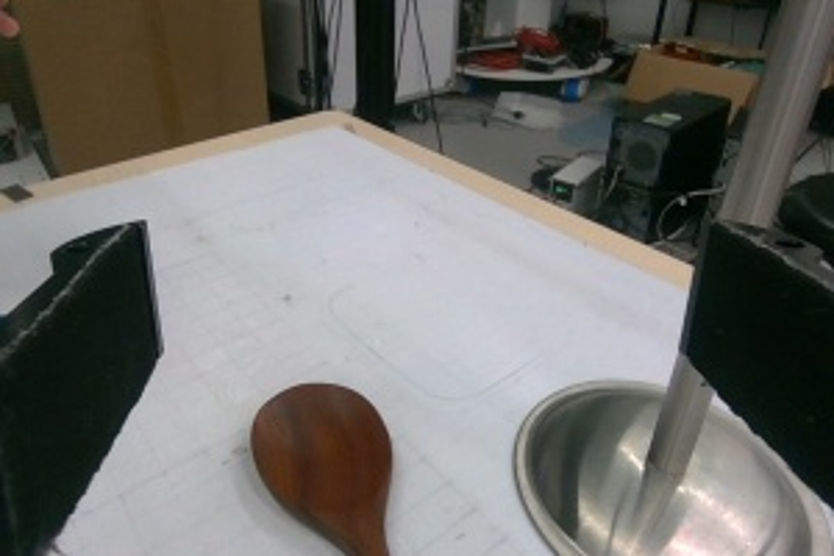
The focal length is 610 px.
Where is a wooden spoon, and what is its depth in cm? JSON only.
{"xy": [321, 446], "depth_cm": 32.0}
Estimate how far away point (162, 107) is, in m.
2.01
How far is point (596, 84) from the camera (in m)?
3.14
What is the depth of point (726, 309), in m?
0.09
